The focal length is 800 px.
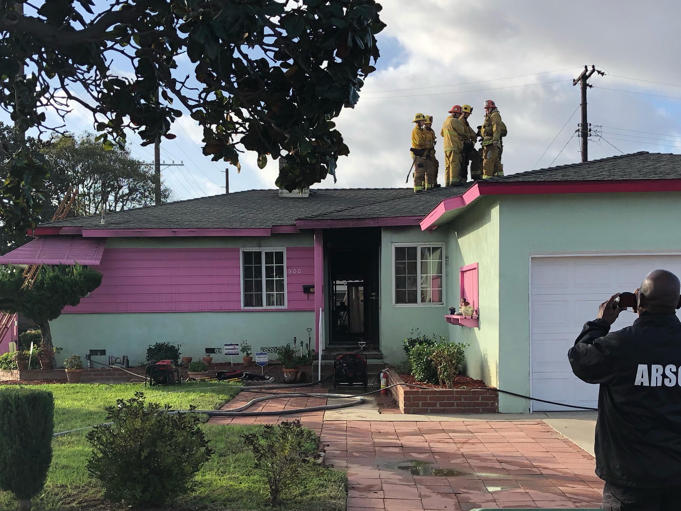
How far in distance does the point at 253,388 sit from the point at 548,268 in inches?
247

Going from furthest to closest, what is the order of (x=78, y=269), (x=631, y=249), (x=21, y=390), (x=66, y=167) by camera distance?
(x=66, y=167) > (x=78, y=269) > (x=631, y=249) > (x=21, y=390)

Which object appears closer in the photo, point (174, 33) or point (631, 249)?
point (174, 33)

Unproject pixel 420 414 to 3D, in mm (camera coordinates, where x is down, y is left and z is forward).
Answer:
(2369, -1185, 11708)

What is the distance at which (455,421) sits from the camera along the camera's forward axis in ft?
36.1

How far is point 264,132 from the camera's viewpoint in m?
5.35

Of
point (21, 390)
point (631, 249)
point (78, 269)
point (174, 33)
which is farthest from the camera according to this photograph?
point (78, 269)

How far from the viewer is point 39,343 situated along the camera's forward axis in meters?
17.9

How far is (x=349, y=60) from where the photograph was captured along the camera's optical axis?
4.76m

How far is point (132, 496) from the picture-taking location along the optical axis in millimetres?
6227

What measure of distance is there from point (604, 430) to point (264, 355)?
13.1 meters

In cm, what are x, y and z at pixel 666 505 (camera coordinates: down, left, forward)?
(116, -151, 363)

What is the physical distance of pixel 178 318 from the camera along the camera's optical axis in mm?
17915

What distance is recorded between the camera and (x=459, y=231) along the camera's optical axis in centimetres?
1534

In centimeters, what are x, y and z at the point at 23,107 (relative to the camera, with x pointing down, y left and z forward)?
(-108, 233, 599)

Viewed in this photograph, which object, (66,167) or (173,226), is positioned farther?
(66,167)

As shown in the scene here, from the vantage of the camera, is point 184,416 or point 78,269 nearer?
point 184,416

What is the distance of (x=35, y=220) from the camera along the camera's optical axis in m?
7.04

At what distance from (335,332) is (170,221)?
17.4ft

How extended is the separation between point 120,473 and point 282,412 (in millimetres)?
5325

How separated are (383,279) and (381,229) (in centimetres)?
103

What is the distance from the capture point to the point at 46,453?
20.7ft

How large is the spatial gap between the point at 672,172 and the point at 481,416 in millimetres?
4617
